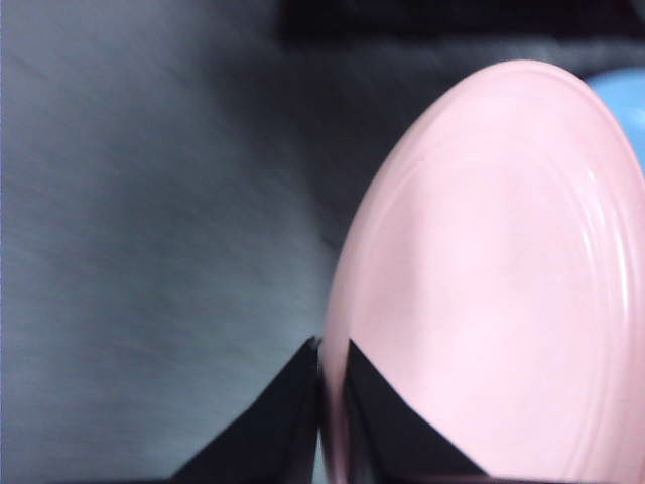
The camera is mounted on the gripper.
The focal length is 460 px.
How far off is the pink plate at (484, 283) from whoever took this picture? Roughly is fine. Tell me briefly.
Maybe 7 inches.
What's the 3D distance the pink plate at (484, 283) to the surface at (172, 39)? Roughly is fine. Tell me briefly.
Roughly 8 inches.
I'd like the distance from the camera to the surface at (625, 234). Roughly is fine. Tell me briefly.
Maybe 9 inches.
